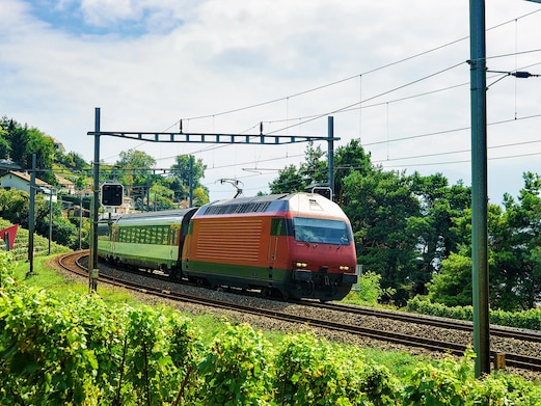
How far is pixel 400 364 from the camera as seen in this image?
1322 cm

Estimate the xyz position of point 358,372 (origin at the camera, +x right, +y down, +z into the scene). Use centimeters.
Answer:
(82, 158, 632)

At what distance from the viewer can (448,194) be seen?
5332 cm

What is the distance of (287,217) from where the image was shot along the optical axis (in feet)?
70.6

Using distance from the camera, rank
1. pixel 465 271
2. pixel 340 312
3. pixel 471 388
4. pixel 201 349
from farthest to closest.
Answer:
1. pixel 465 271
2. pixel 340 312
3. pixel 201 349
4. pixel 471 388

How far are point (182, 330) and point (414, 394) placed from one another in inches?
96.8

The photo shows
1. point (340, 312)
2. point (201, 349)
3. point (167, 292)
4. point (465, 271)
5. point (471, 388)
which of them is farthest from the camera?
point (465, 271)

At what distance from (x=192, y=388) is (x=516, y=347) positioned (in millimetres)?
10693

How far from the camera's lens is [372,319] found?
19286 millimetres

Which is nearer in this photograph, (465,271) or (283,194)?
(283,194)

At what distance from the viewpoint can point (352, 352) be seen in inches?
267

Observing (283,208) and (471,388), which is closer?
(471,388)

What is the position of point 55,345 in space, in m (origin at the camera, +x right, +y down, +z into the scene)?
(-1.86, 1.23, 5.89)

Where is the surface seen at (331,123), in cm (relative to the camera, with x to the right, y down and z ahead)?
(247, -323, 2737)

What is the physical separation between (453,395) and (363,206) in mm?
49989

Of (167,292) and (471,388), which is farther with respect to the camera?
(167,292)

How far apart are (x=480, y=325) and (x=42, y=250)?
6849cm

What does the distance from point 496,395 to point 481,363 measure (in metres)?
5.24

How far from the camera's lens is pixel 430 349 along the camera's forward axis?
48.7 ft

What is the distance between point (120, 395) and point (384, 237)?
1889 inches

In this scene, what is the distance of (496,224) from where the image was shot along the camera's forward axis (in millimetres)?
41978

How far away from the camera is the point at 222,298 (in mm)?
24225

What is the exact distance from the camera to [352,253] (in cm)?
2233
